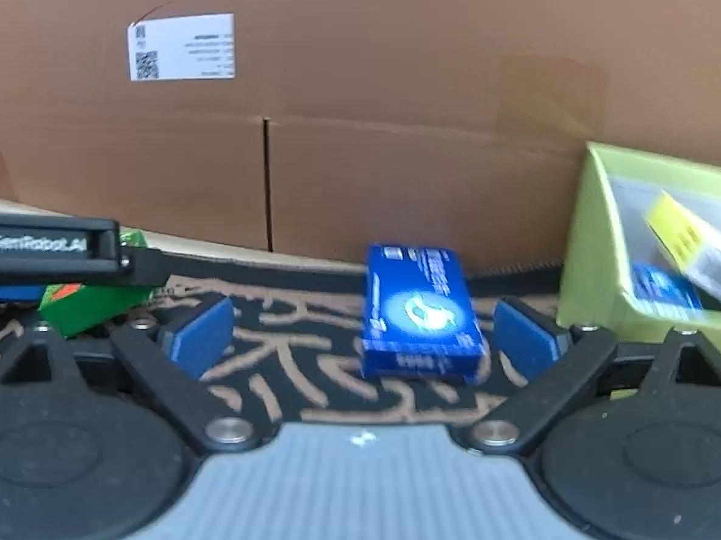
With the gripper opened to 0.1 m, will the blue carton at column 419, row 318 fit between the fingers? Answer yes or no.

yes

